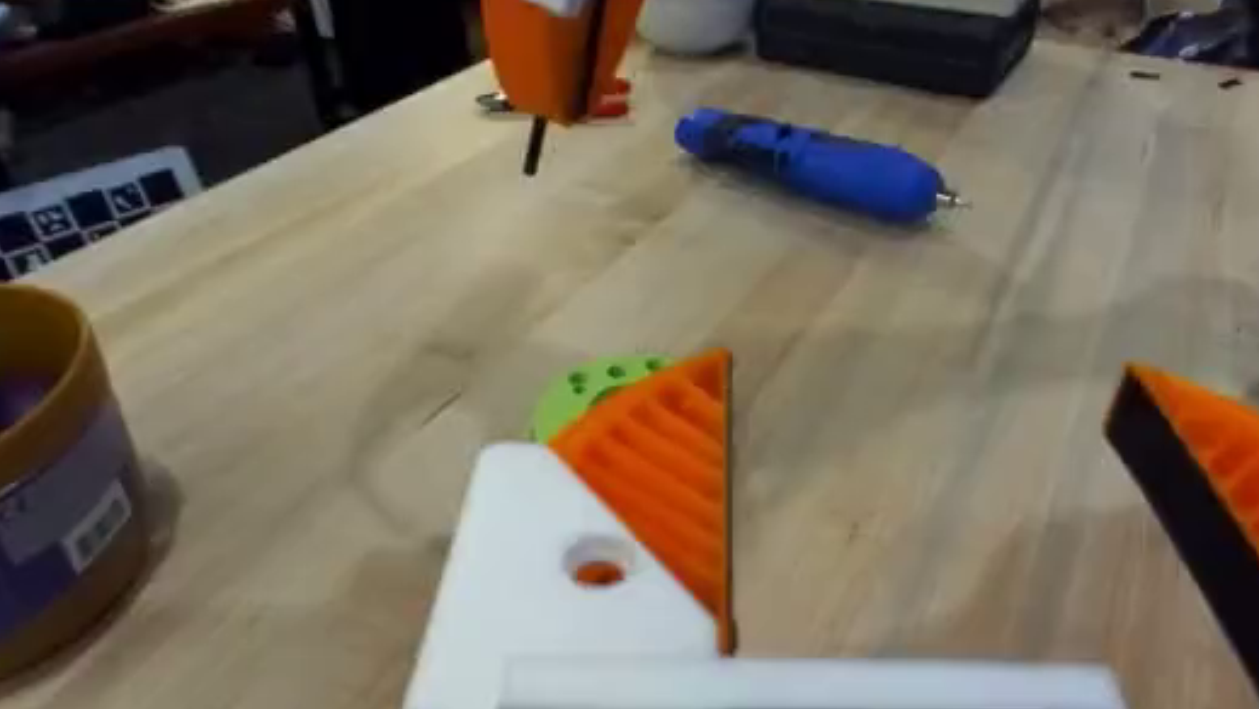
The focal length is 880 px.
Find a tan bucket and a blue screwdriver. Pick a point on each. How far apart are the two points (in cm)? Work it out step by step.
Tan bucket: pixel (47, 535), depth ~ 30.4 cm
Blue screwdriver: pixel (813, 159), depth ~ 59.9 cm
Difference in the image plane ~ 35.6 cm
Depth difference = 59.9 - 30.4 = 29.5 cm
Distance = sqrt(difference in the image plane**2 + depth difference**2) = sqrt(35.6**2 + 29.5**2) = 46.2 cm
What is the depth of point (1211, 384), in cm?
45.4
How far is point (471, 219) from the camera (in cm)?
60.6
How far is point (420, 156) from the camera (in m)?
0.689
